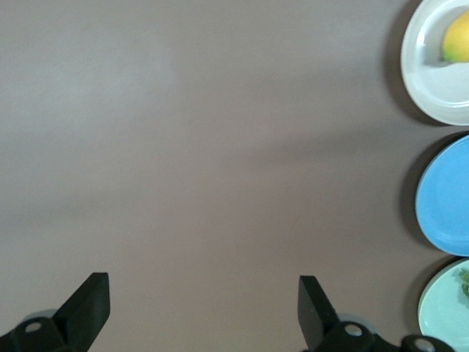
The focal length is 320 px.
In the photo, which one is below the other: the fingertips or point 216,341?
In the photo, point 216,341 is below the fingertips.

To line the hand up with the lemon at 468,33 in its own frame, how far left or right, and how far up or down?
You'd move 300 millimeters right and 203 millimeters up.

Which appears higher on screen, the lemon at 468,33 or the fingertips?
The lemon at 468,33 is higher in the frame.

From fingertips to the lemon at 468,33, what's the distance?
That's about 432 millimeters.

